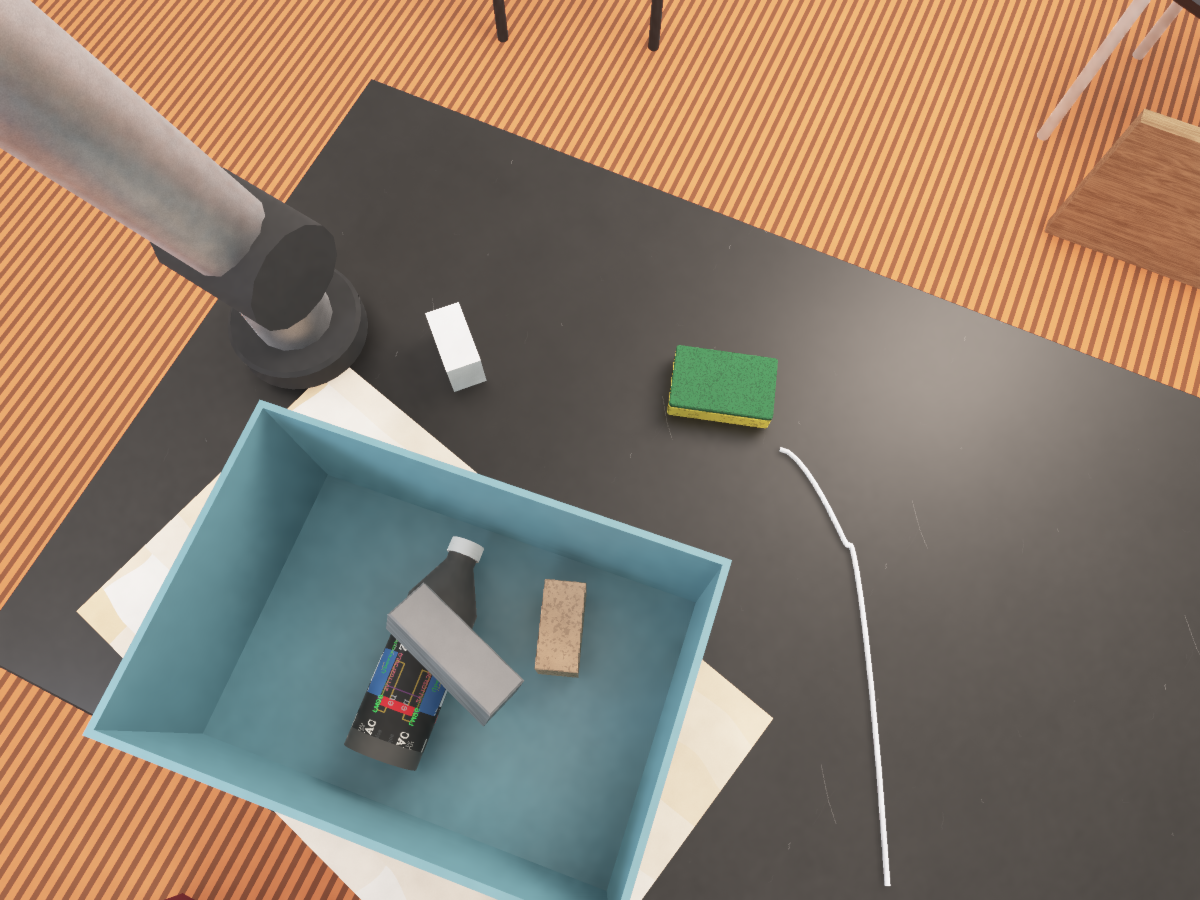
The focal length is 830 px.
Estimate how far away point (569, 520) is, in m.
0.639
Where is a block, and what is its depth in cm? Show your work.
Location: (453, 653)
Opposite edges: (402, 602), (504, 704)
Size in the image = sqrt((504 - 402)^2 + (704 - 602)^2) = 144 px
Physical size ≈ 11.2 cm
Depth = focal length * physical size / size in the image = 830 * 11.2 / 144 = 64.6 cm
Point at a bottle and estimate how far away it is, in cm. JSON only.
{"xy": [406, 681], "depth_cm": 67.6}
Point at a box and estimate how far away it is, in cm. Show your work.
Location: (561, 628)
Opposite edges: (556, 675), (565, 581)
Size in the image = sqrt((565 - 556)^2 + (675 - 581)^2) = 94 px
Physical size ≈ 7.8 cm
Depth = focal length * physical size / size in the image = 830 * 7.8 / 94 = 68.9 cm
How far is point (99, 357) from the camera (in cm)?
180.0
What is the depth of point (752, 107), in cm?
203.9
